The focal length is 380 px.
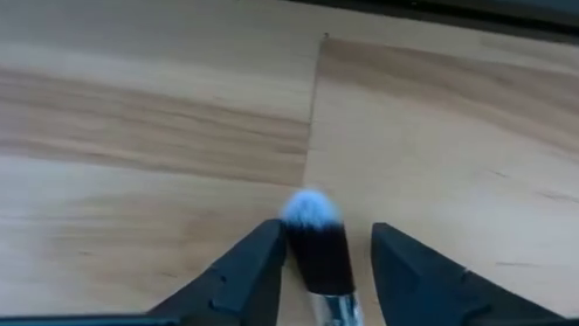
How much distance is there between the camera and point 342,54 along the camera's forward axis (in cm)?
10.0

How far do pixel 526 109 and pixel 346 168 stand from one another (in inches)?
2.10

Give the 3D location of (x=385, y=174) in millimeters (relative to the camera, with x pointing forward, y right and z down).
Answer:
(102, 26, 3)

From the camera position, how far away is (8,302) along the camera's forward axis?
3.78 inches

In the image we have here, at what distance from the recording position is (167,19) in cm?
9.8

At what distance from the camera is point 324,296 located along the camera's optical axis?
9.6 cm

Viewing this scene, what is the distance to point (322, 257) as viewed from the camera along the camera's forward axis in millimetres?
96

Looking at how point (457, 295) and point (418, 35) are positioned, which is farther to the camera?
point (418, 35)

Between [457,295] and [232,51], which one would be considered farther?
[232,51]

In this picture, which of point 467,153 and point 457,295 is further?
point 467,153

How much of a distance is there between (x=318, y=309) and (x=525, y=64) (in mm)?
87

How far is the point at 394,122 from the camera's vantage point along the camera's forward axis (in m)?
0.102

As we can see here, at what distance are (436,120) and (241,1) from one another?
0.061 m

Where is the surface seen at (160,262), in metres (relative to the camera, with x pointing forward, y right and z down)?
(0.098, -0.034, 0.026)

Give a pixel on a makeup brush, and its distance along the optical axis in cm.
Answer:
[324,268], 9.6 cm

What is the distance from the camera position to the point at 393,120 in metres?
0.102

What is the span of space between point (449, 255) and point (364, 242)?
0.024 metres

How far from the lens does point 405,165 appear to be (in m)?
0.102
